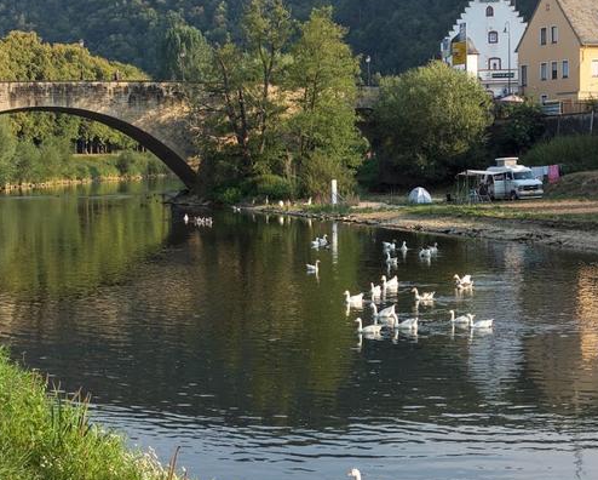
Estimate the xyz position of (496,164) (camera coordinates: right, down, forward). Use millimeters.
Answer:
(10403, -3985, 59517)

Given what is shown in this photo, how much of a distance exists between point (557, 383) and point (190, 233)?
32.3 metres

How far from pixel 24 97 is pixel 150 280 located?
34018 mm

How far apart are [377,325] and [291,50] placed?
143ft

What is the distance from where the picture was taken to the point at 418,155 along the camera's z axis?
2400 inches

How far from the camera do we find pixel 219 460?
14327 millimetres

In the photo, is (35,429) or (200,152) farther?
(200,152)

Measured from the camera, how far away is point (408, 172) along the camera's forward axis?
2476 inches

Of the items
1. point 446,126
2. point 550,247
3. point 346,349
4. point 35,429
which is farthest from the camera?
point 446,126

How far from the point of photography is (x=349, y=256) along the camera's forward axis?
124ft

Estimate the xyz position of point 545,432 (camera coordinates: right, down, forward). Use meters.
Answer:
(3.37, 2.63, 15.58)

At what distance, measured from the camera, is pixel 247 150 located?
6655cm

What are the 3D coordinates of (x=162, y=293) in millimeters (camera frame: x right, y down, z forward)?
(-3575, 1414, 29387)

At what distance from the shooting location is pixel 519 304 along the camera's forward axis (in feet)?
86.7

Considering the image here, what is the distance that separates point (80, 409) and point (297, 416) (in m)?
5.57

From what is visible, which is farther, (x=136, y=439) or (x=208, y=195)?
(x=208, y=195)

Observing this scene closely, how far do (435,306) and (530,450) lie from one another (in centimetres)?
1189

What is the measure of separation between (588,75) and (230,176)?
22169 mm

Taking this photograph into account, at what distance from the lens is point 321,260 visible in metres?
36.7

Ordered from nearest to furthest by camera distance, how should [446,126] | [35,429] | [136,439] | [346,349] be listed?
[35,429] < [136,439] < [346,349] < [446,126]

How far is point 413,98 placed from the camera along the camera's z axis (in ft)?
202

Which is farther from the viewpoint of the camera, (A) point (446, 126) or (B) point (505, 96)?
(B) point (505, 96)

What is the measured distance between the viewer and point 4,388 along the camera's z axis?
12.9 metres
